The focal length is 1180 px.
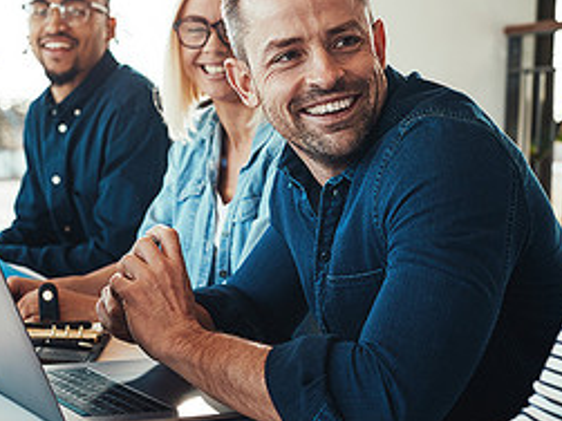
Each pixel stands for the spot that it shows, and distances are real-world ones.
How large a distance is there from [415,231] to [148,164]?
5.76 ft

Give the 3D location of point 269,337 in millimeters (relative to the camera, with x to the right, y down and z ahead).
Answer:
(-18, 203, 1892)

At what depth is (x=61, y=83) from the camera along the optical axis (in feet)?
11.0

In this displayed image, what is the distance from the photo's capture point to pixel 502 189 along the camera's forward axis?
1466 millimetres

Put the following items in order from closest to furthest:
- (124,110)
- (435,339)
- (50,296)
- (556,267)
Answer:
(435,339), (556,267), (50,296), (124,110)

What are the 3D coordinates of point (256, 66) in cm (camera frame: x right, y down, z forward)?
(-4, -22, 179)

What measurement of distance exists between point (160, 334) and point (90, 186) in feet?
5.72

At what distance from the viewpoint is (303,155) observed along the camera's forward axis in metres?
1.74

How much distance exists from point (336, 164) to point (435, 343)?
0.43m

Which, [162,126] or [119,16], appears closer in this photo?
[162,126]

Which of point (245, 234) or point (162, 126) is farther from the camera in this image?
point (162, 126)

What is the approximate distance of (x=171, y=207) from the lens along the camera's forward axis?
2728 millimetres

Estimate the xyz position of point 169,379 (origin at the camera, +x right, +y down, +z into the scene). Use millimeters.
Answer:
(-145, 219, 1526)

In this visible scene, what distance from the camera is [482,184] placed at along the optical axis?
1.45m

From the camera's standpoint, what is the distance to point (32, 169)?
11.1 ft

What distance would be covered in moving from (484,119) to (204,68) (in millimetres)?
1149

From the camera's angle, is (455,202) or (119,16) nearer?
(455,202)

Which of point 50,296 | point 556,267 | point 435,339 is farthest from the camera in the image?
point 50,296

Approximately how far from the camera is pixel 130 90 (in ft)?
10.5

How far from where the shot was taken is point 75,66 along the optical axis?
3.31 metres

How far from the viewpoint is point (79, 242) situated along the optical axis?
10.7ft

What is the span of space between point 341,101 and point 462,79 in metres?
2.99

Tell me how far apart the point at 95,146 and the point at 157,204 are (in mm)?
446
